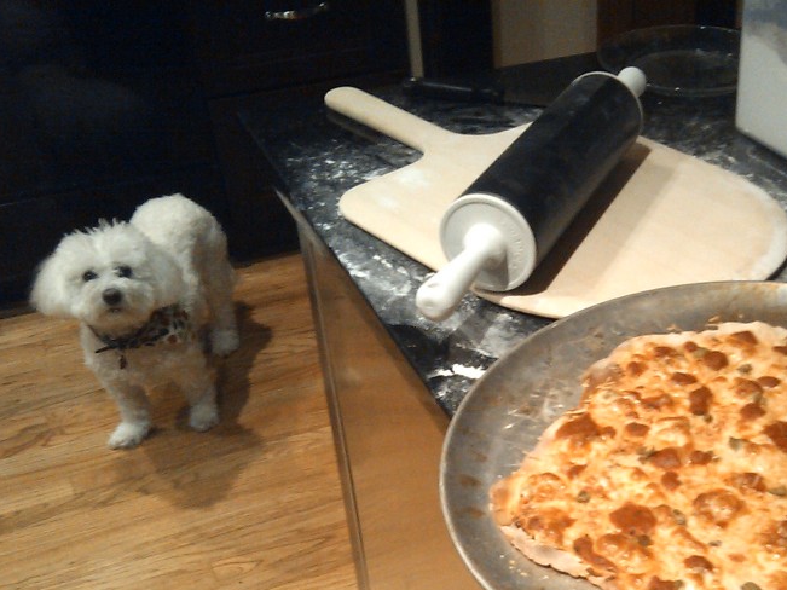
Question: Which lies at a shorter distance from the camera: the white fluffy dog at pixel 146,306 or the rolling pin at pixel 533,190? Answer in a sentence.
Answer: The rolling pin is nearer.

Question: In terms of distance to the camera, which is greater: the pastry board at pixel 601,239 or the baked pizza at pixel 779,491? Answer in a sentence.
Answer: That's the pastry board.

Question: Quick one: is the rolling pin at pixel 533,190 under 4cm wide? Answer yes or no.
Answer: No.

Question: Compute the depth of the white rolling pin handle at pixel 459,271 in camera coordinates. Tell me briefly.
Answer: Roughly 103.7cm from the viewpoint.

